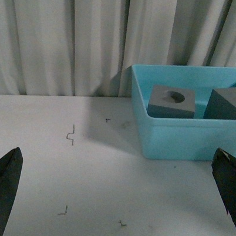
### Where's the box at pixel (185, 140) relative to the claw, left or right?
Right

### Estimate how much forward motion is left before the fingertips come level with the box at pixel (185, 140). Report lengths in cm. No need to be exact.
~25 centimeters

